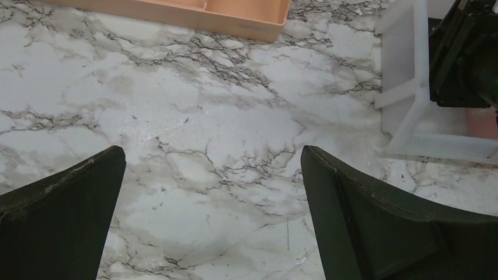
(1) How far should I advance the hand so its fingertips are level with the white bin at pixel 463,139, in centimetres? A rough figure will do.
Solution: 9 centimetres.
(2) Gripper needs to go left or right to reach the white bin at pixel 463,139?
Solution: Right.
